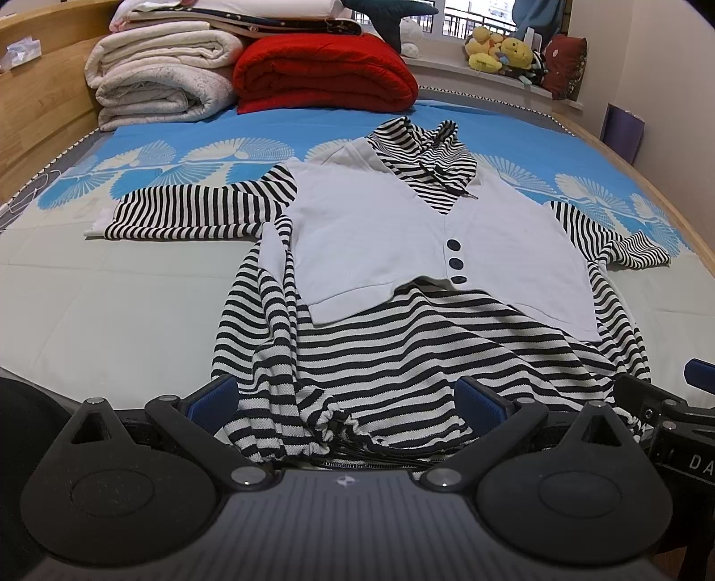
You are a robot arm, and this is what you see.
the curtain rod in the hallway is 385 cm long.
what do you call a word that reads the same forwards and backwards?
a palindrome
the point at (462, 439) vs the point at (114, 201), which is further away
The point at (114, 201)
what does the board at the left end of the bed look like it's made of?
it looks like it's made of light-coloured wood.
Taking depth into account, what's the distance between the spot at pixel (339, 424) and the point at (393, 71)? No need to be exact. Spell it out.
Ninety-nine centimetres
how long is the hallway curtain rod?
the hallway curtain rod is 385 cm long.
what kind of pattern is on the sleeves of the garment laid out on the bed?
the sleeves have black and white stripes.
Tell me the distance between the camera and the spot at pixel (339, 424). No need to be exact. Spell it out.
Twenty-four centimetres
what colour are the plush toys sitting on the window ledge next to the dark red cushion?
they're mostly yellow.
